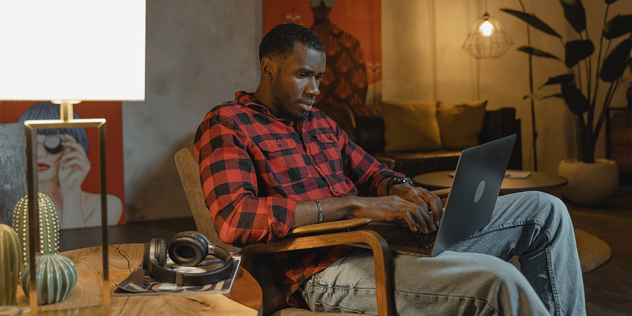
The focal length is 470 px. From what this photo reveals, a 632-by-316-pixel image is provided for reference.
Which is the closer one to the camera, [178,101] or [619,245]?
[619,245]

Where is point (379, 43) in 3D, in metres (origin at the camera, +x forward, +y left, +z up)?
(5.23, -0.71, 1.27)

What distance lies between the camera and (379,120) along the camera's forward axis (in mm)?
4559

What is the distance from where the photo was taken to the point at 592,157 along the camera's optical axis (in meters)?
4.15

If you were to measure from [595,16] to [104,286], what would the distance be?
5.54 meters

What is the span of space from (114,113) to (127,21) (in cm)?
306

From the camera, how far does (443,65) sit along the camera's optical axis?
18.0ft

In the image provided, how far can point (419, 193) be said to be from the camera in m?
1.54

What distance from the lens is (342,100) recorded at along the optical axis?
5.03 metres

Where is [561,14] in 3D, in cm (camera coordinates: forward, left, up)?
(489, -254, 149)

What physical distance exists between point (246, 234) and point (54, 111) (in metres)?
2.79

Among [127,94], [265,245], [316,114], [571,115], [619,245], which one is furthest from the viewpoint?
[571,115]

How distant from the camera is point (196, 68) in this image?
12.8 ft

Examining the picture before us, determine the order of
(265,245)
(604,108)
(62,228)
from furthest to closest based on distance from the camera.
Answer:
1. (604,108)
2. (62,228)
3. (265,245)

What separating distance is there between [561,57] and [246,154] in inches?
180

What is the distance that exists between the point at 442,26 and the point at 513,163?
6.58ft

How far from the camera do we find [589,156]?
163 inches

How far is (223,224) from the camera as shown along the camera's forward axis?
50.1 inches

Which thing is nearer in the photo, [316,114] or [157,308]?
[157,308]

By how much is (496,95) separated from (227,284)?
497 centimetres

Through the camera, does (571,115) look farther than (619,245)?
Yes

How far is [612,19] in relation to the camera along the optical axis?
3838mm

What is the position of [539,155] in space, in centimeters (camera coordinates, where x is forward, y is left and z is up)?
(523, -247, 3)
